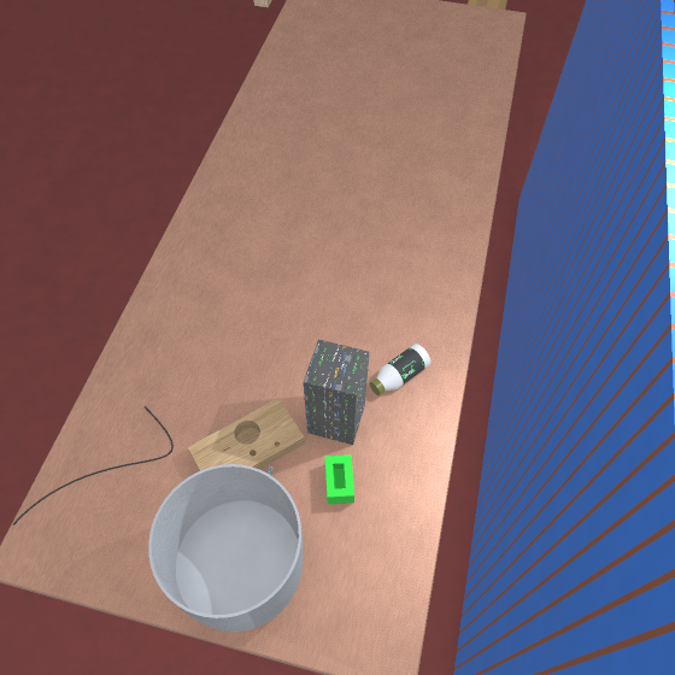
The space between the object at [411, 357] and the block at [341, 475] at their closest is 13 cm.
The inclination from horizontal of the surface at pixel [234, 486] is 88°.
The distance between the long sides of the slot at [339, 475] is 2 cm.
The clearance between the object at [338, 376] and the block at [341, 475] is 3 cm.
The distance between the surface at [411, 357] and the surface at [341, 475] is 25 cm.
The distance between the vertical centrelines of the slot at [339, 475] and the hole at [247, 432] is 18 cm.
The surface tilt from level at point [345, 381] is 0°.
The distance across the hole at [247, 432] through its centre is 5 cm.
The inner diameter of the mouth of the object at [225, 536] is 21 cm.
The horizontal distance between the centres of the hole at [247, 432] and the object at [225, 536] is 21 cm.
